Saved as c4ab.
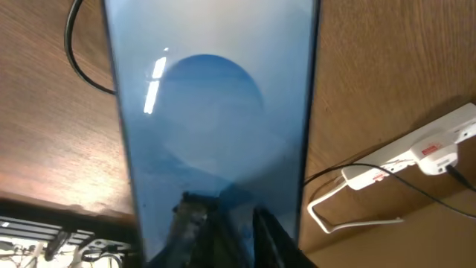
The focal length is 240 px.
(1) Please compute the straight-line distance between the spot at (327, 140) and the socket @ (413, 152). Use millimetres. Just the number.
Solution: 133
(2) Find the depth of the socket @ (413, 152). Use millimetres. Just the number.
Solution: 353
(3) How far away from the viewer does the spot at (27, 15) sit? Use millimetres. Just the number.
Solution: 171
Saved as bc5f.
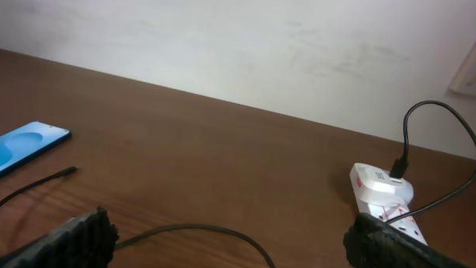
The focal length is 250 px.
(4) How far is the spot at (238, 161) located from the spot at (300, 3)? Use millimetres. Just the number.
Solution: 343
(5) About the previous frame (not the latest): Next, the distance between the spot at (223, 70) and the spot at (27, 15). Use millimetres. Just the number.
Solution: 184
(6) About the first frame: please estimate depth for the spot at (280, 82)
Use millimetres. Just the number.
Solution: 80
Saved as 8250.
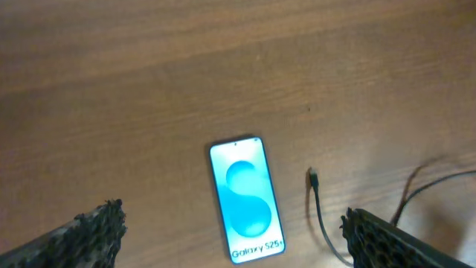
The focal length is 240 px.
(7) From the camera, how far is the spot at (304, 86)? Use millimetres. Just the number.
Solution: 363
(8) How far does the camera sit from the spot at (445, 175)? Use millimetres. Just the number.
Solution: 366
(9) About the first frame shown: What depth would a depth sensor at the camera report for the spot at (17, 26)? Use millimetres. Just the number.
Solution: 175
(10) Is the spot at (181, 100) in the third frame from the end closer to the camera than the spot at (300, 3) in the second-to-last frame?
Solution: Yes
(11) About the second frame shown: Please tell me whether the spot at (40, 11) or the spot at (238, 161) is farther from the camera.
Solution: spot at (40, 11)
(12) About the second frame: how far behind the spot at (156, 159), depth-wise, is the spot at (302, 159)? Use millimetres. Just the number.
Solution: 70
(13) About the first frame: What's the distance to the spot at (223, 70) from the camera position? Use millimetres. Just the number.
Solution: 80
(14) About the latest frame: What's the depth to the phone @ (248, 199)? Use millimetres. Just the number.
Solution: 322
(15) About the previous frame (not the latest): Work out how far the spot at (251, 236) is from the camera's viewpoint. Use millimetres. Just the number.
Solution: 299
